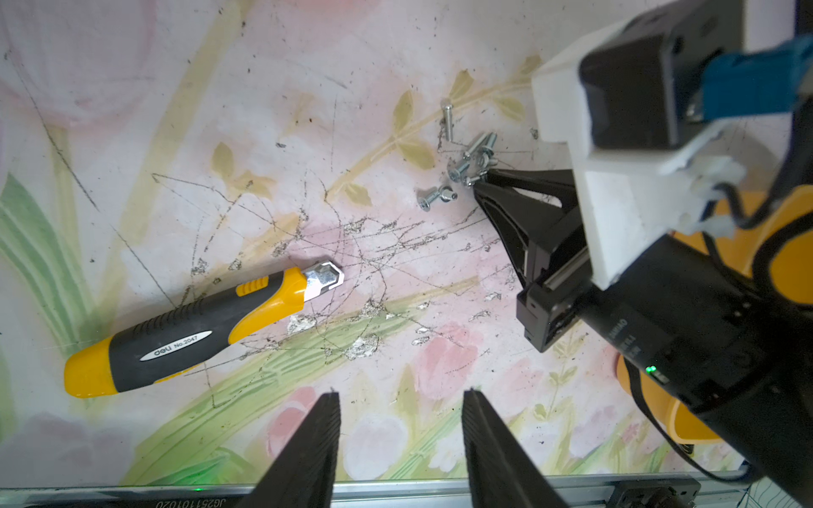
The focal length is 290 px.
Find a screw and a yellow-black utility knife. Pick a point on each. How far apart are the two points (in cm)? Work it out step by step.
Screw: at (447, 106), depth ≈ 19.8 cm
Yellow-black utility knife: at (148, 353), depth ≈ 16.3 cm
Offset in the image plane ≈ 23.0 cm
Depth offset = 19.8 − 16.3 = 3.5 cm
Total distance = √(offset in the image plane² + depth offset²) = √(23.0² + 3.5²) = 23.3 cm
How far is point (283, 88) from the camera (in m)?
0.168
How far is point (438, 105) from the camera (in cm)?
19.7
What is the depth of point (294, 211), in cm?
18.7
